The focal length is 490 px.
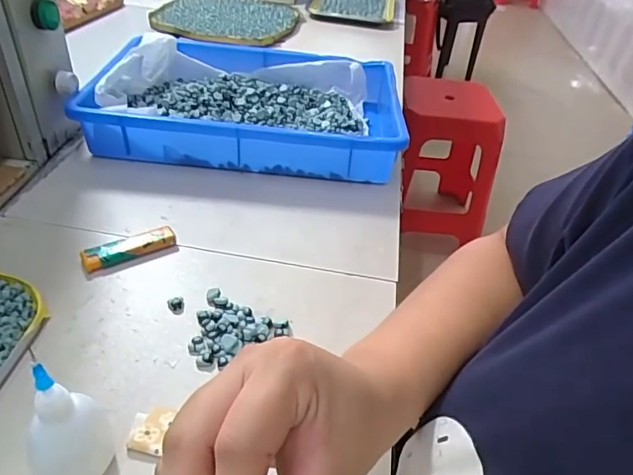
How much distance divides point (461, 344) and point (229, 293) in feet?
0.675

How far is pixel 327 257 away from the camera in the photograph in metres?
0.452

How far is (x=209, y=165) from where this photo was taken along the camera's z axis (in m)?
0.551

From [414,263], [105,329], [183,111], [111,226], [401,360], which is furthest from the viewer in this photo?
[414,263]

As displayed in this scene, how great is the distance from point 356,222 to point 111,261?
23.5 centimetres

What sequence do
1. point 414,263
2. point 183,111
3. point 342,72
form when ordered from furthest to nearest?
point 414,263 > point 342,72 > point 183,111

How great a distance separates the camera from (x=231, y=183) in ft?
1.754

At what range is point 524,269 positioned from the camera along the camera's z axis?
0.306 meters

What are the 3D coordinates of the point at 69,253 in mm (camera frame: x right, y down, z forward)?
(-217, 14, 426)

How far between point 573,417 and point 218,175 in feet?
1.448

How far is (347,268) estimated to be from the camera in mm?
444

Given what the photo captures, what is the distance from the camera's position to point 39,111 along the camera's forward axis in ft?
1.722

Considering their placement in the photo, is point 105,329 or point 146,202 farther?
point 146,202

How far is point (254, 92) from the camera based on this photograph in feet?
2.169

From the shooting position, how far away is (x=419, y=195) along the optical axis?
1999 mm

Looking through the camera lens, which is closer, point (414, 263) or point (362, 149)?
point (362, 149)

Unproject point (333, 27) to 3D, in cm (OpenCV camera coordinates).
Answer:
(3.7, -44.9, 103.6)

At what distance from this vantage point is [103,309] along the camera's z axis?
1.255 ft

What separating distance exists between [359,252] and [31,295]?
0.907 feet

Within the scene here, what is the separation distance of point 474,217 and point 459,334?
148.4 cm

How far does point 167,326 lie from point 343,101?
0.416 metres

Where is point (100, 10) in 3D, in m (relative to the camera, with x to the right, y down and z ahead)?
(-0.425, -0.447, 0.954)
